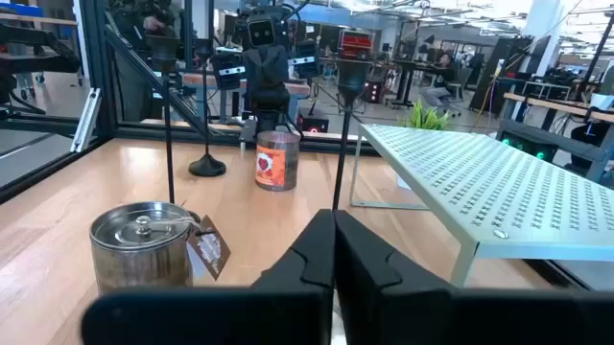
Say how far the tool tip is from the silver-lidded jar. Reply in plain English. Measured from the fingertips, the silver-lidded jar is 18.3 centimetres away.
